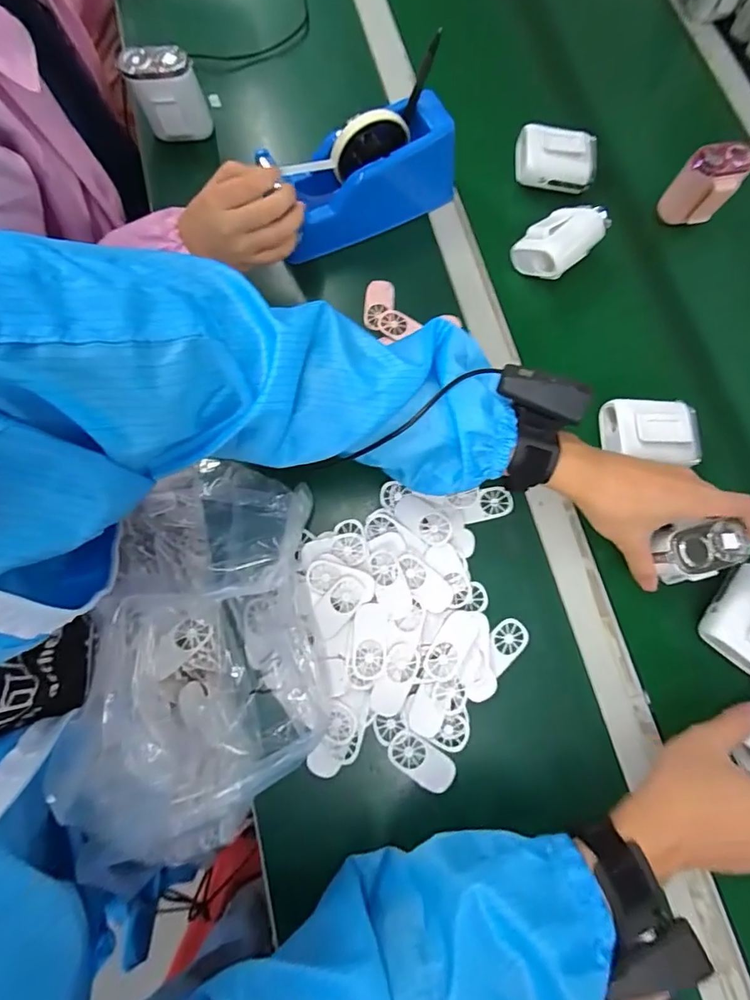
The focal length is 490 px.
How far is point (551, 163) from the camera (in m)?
0.54
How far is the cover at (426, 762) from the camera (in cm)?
40.1
